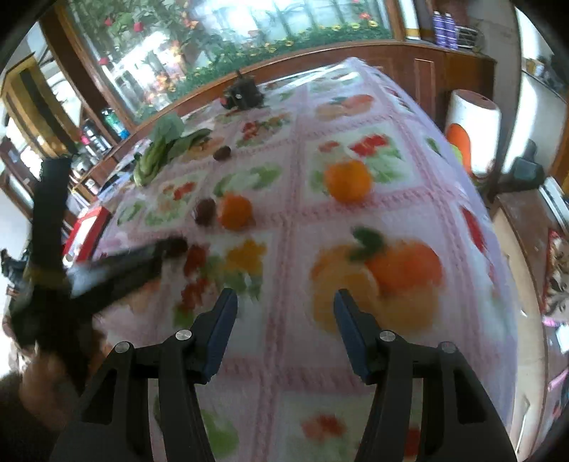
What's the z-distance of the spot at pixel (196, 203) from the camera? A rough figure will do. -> 249 millimetres
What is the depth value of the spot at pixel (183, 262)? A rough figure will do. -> 200 millimetres
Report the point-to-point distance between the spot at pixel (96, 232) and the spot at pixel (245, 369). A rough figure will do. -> 399 millimetres
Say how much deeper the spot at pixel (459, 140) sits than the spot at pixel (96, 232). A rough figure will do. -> 394 millimetres
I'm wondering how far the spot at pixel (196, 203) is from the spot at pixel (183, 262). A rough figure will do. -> 83 millimetres
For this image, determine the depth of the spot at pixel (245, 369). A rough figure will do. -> 124 millimetres
